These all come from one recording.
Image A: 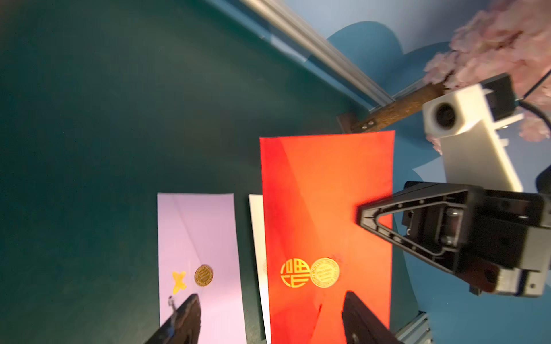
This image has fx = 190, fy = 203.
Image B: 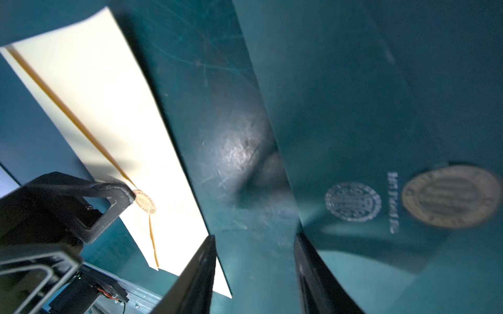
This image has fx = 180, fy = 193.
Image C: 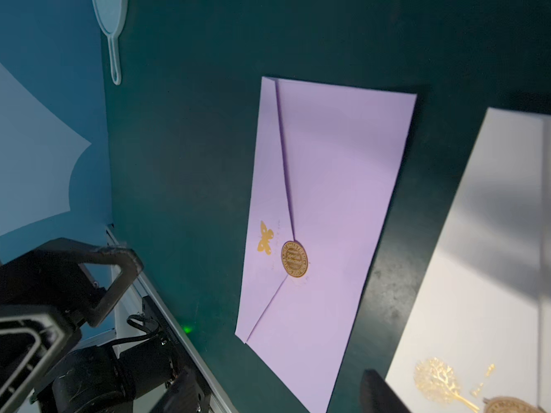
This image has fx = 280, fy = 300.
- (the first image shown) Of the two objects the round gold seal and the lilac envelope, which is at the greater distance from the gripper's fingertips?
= lilac envelope
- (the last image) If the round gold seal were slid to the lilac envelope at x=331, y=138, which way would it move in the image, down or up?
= up
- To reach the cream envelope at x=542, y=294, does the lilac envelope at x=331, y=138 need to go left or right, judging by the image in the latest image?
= right
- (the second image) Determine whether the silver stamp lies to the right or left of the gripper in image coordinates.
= right
